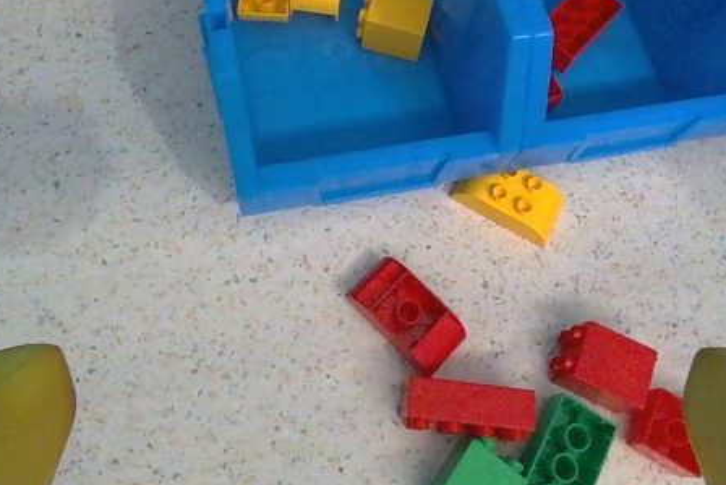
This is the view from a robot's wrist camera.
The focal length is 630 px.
The green block near <566, 454> sits on which side of the fingers, left or right?
Answer:
Right.
Please report the distance between the fingertips and the red lego near <401, 305>.
Answer:
253 mm.
How far ahead of your fingertips is the yellow lego near <519, 200>, counting only the way the gripper faces?
Answer:
250 mm.
The green block near <566, 454> relative to the end effector axis, up/down, as seen from the wrist camera?
Answer:
Down 202 mm.
The yellow lego near <519, 200> sits on which side of the fingers, left or right?
Answer:
Right.
how far ahead along the gripper direction is the green block near <566, 454>
Answer:
142 mm.
